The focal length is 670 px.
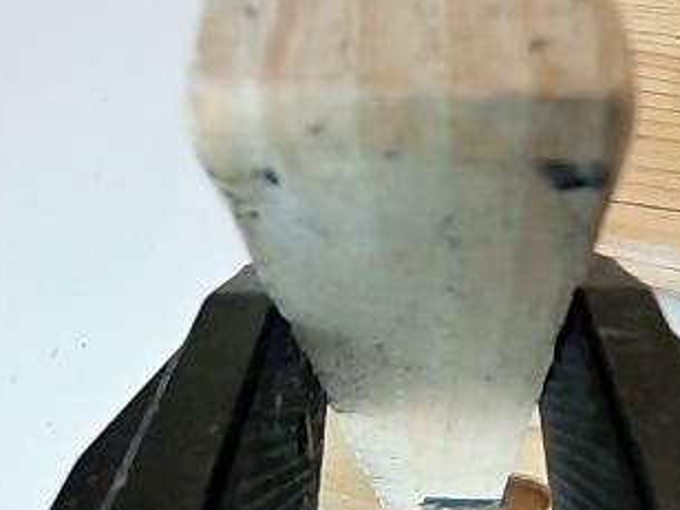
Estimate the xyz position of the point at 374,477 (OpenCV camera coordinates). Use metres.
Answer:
(0.006, 0.039, 0.121)

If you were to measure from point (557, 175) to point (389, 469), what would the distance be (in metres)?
0.076

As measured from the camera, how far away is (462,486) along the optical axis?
0.399 ft

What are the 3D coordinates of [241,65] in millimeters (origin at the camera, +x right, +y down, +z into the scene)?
(-8, -15, 52)

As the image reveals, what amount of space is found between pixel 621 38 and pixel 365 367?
0.046m

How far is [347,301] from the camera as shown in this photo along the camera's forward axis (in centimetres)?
6.7

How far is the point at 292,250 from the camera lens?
0.061 meters

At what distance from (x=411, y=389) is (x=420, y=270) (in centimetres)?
2.6

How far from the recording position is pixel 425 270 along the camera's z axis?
6.1 cm

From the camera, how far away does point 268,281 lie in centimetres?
6.6

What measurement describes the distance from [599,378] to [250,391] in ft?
0.109

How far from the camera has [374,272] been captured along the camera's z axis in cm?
6.2

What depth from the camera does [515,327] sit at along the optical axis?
0.068 metres

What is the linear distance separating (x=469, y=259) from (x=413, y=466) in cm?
6.3

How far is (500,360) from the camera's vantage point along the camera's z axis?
0.074 m

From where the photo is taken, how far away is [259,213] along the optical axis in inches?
2.29

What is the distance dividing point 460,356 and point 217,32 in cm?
4.2

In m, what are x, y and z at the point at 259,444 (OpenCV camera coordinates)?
(-0.007, 0.018, 0.065)
